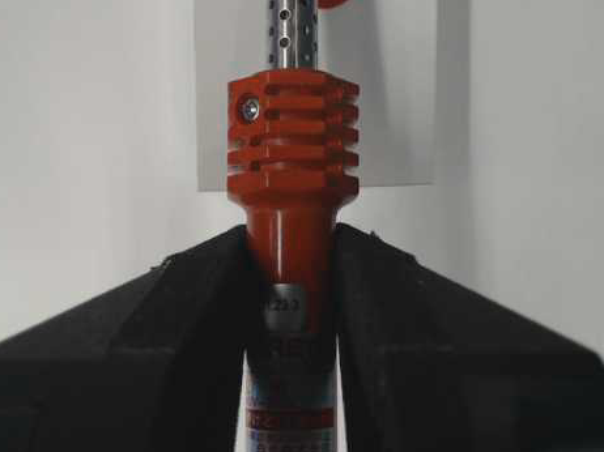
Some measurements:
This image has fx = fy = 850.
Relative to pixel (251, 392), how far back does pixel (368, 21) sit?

Depth difference is 4 centimetres.

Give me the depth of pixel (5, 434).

7 centimetres, roughly.

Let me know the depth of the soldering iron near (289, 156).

About 14 centimetres from the camera.

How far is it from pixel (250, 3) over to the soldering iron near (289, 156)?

My estimate is 6 centimetres.

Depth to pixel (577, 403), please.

It's roughly 7 centimetres from the lens.

